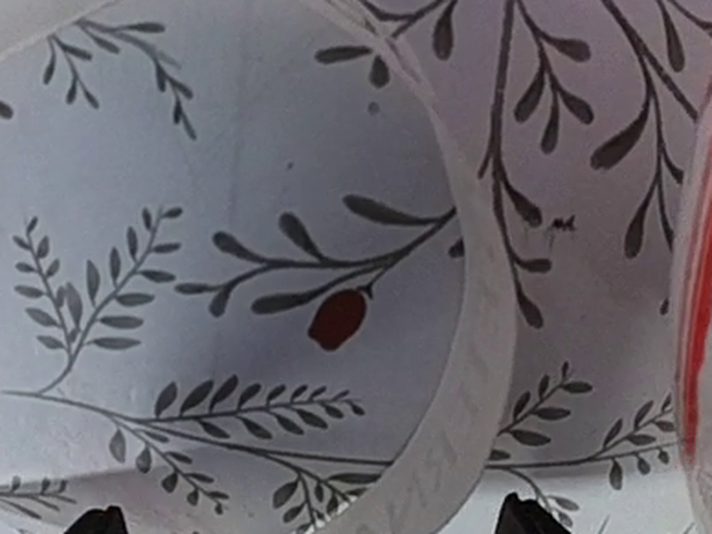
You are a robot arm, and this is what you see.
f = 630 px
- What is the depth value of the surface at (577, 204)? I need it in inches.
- The z-distance from the camera to the surface at (577, 204) is 3.8 inches.
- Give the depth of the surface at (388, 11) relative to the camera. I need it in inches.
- The camera is separated from the surface at (388, 11) by 3.4 inches.
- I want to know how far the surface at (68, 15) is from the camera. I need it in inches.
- Seen from the camera, the surface at (68, 15) lies at a depth of 3.3 inches.
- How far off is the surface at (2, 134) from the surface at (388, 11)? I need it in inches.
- The distance from the surface at (388, 11) to the surface at (2, 134) is 2.5 inches.
